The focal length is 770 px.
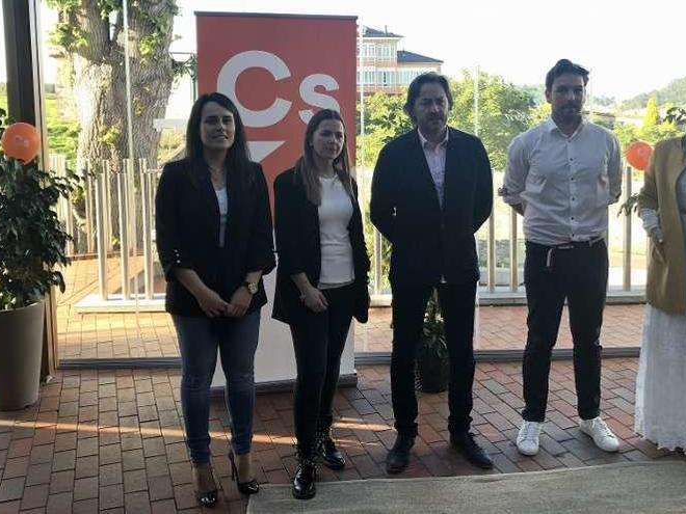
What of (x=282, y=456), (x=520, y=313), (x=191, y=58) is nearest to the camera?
(x=282, y=456)

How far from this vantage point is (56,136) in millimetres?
6063

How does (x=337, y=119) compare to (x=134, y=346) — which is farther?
(x=134, y=346)

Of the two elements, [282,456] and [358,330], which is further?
[358,330]

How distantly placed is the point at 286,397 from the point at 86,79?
12.3ft

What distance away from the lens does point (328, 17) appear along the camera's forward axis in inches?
154

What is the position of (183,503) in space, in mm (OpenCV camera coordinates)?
(-624, 965, 3017)

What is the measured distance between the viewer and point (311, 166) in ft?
9.68

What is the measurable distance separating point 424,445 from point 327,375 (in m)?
0.69

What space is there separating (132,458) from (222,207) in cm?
137

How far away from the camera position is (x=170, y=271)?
9.06ft

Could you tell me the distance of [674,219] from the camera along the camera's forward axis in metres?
3.16

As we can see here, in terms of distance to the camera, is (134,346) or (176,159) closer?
(176,159)

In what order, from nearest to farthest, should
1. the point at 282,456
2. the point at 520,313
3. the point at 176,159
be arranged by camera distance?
the point at 176,159
the point at 282,456
the point at 520,313

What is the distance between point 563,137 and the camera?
326cm

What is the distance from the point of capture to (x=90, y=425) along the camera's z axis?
12.8 feet

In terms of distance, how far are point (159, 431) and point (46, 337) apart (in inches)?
47.8

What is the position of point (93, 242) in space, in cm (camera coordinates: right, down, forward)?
(-225, -13, 695)

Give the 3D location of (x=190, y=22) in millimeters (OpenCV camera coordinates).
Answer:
(-848, -1310, 4292)

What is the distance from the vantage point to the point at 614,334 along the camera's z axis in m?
5.50

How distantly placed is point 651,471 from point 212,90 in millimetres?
2694

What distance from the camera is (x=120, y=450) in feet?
11.7

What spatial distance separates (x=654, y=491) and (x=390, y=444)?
3.82ft
